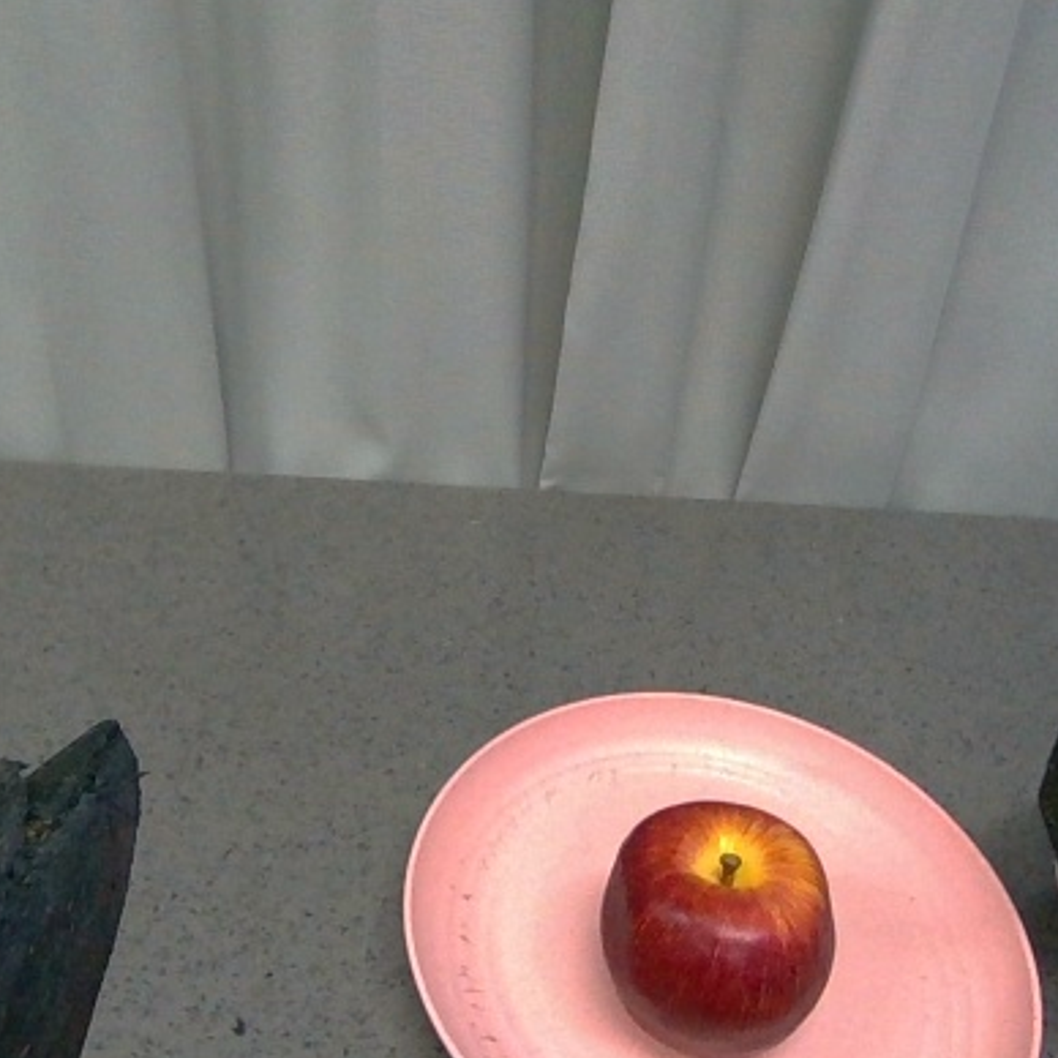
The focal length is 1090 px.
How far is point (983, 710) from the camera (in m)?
0.55
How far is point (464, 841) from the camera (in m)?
0.43
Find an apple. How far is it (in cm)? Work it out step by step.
Pixel: (718, 936)
Edge pixels: (601, 929), (833, 929)
Apparent size = 833 - 601 = 232 px
Real size: about 7.4 cm
Depth = focal length * real size / apparent size = 1090 * 7.4 / 232 = 34.8 cm
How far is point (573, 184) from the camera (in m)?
0.61
